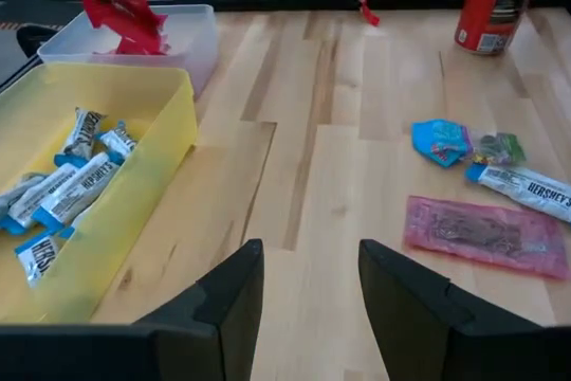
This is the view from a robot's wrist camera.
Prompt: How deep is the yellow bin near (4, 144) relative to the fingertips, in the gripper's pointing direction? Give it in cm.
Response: 24.5 cm

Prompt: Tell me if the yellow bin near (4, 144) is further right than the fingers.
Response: No

